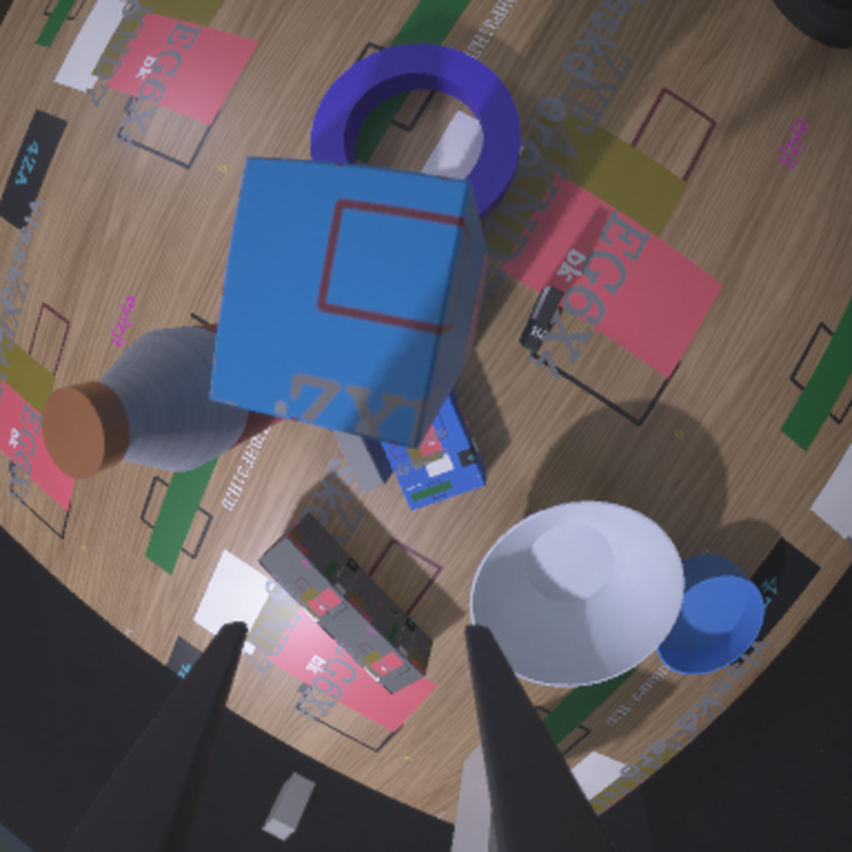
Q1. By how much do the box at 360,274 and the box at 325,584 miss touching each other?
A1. 12.5 cm.

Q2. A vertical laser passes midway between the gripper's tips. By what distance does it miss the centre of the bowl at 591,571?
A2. 11.1 cm.

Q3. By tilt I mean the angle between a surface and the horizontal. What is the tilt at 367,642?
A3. 1°.

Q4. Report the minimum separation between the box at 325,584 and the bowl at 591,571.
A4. 5.1 cm.

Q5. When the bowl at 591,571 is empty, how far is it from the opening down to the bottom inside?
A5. 4.7 cm.

